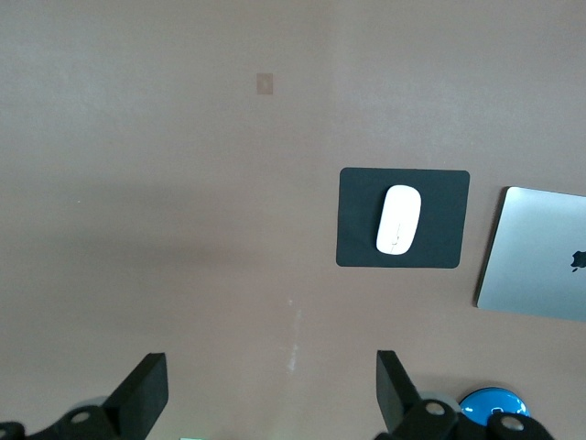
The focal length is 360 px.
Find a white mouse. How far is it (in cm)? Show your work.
Pixel: (401, 208)
Edges: (393, 254), (406, 185)
Apparent size = sqrt((406 - 393)**2 + (254 - 185)**2) = 70 px
Physical size ~ 11.1 cm
Distance from the camera = focal length * physical size / apparent size = 360 * 11.1 / 70 = 57.1 cm
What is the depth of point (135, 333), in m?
0.61
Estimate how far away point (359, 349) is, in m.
0.63
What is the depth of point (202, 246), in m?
0.58
